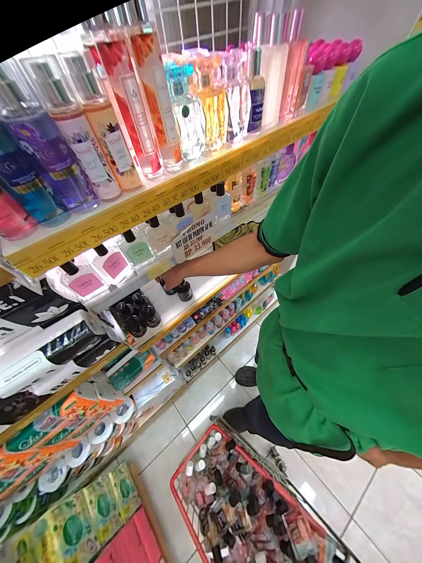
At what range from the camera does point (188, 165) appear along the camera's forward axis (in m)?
0.348

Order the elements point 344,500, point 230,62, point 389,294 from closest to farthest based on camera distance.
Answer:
point 389,294, point 230,62, point 344,500

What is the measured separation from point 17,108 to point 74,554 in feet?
3.544

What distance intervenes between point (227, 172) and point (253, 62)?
186mm

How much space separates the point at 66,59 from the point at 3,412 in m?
0.610

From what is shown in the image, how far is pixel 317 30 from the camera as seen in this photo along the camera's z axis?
552mm

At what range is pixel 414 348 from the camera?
17.3cm

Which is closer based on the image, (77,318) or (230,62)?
(230,62)

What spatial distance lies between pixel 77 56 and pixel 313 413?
606mm

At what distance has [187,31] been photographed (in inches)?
19.49

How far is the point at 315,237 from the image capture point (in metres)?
0.277

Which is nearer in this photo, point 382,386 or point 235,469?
point 382,386

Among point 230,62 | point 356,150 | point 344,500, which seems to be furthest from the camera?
point 344,500

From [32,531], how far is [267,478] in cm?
72.3

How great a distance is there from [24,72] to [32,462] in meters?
0.877

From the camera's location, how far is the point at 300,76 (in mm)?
391

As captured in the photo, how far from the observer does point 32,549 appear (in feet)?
1.766

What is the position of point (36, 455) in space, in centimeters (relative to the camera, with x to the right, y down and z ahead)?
(-50.6, 50.5, 53.4)

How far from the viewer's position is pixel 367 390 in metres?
0.241

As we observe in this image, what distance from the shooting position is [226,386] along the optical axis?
3.854 feet

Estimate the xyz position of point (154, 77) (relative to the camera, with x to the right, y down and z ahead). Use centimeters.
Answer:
(-7.5, -27.1, 24.4)

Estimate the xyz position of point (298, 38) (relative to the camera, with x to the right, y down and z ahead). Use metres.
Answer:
(0.165, -0.456, 0.346)

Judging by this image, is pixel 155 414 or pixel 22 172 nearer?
pixel 22 172
